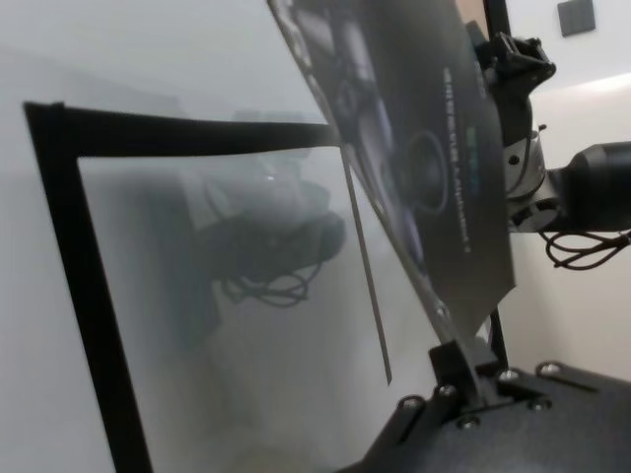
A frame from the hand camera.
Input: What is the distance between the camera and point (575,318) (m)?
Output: 1.32
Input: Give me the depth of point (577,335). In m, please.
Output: 1.32
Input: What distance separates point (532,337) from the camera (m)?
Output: 1.35
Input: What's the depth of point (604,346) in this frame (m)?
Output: 1.30
